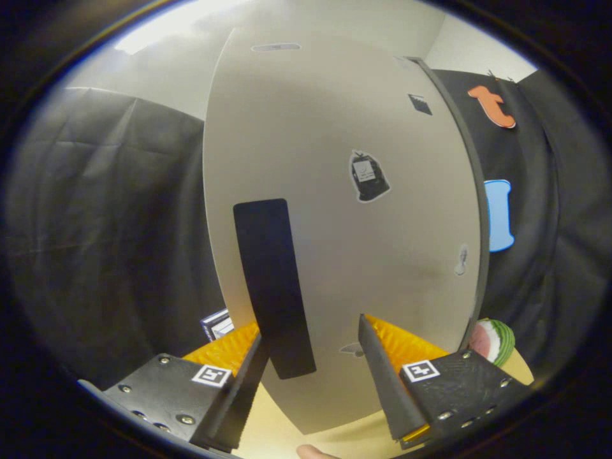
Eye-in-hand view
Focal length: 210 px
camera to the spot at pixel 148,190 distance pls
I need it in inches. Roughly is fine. 27 in.
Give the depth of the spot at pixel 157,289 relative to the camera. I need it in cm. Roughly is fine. 65 cm.
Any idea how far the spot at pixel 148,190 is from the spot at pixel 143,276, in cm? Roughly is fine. 40 cm.
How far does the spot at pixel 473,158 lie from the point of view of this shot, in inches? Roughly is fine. 10 in.
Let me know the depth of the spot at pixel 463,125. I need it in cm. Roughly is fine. 24 cm.
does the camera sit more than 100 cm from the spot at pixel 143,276 No.
